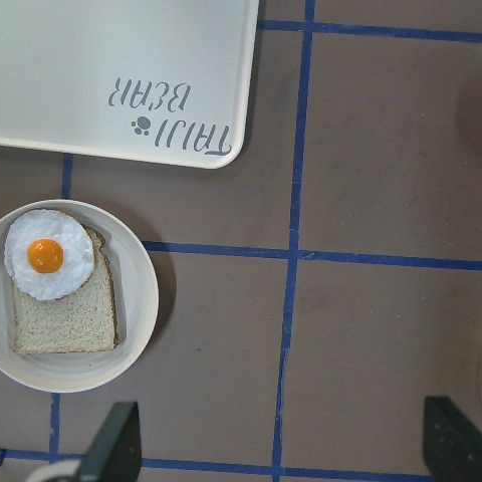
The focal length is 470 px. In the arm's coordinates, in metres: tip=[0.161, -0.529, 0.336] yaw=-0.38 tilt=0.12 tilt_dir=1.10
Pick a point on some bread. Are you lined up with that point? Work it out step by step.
Bread: pixel (77, 321)
Spot straight below the gripper: (254, 297)
Error right in the image: about -0.183 m
Error up in the image: about -0.019 m
Image right, in the arm's axes = (cos(yaw), sin(yaw)) = (cos(-0.38), sin(-0.38)) = (0.929, -0.371)
Image up, in the arm's axes = (-sin(yaw), cos(yaw)) = (0.371, 0.929)
Move = error right * image right + error up * image up = -0.183 * (0.929, -0.371) + (-0.019) * (0.371, 0.929) = (-0.177, 0.050) m
New position = tip + move = (0.161, -0.529) + (-0.177, 0.050) = (-0.016, -0.479) m
Length of the move = sqrt((-0.177)^2 + 0.050^2) = 0.184 m
Lined up (within 0.02 m)? 0.184 >= 0.02, so no
